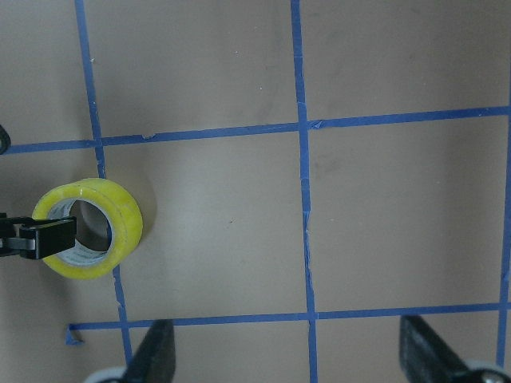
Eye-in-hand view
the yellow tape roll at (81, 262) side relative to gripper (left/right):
Left
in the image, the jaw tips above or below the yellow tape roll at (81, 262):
Below
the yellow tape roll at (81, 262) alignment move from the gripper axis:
Left by 8.6 in; down by 2.2 in
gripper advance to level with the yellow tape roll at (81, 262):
10.6 in
